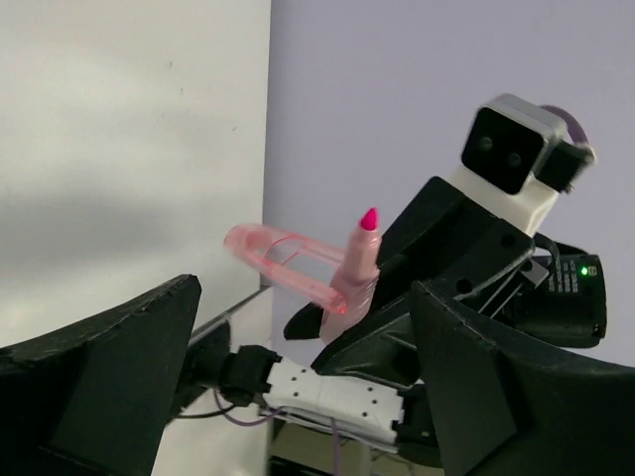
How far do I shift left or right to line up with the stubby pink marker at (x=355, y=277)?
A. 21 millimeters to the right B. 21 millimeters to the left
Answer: A
